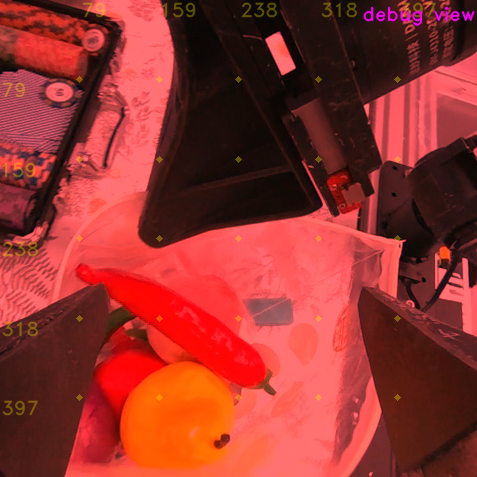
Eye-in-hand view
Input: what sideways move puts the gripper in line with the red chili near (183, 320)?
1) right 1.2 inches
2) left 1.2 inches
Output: 2
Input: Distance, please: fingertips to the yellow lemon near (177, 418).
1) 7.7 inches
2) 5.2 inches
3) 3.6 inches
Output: 2
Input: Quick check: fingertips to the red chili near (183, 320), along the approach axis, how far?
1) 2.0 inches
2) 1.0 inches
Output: 1
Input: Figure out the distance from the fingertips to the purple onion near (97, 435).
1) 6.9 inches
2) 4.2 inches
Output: 1
